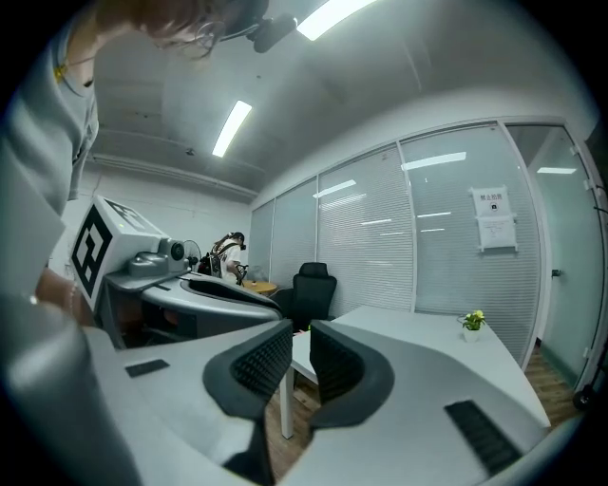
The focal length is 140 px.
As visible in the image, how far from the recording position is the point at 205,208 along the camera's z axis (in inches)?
104.87

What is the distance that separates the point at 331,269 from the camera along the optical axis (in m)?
1.568

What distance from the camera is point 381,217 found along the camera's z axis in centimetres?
122.4

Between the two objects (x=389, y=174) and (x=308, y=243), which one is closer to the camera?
(x=389, y=174)

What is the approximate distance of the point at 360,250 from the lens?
1.345 metres

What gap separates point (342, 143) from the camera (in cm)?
158.8

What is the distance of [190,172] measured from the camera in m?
2.048

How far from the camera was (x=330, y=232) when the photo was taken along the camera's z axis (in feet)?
5.344

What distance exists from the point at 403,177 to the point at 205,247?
134.03 inches

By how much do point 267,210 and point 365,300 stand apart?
90.74 inches

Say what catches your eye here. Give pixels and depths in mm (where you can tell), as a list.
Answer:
- black office chair [313,289]: 1497 mm
- small potted plant [472,322]

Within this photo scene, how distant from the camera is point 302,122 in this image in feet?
6.451

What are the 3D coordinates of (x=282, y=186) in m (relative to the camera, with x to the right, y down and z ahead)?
(-0.387, -1.072, 2.429)

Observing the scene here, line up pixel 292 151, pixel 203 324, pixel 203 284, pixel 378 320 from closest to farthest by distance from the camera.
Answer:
pixel 203 324
pixel 203 284
pixel 378 320
pixel 292 151

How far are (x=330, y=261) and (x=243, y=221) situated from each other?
2.427 metres

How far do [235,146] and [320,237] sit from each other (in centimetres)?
254.8

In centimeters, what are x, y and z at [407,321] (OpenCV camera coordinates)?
(69.7, 50.9, 78.4)

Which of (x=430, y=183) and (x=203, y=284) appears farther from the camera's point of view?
(x=430, y=183)
